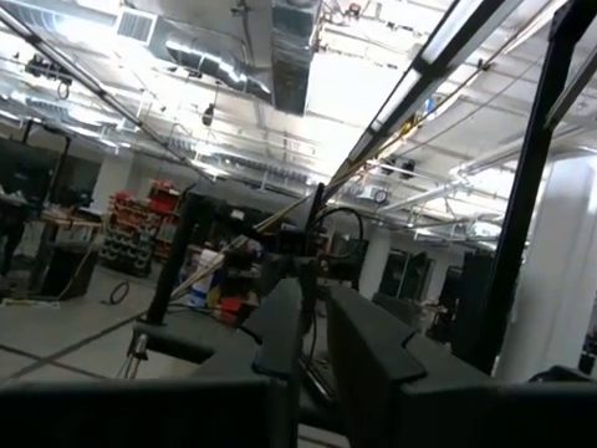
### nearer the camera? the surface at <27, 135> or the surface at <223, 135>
The surface at <27, 135>

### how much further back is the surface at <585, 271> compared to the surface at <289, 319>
About 3.26 m

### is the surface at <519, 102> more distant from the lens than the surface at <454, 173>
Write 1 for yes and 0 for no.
0

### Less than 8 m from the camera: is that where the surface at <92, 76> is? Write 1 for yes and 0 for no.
1

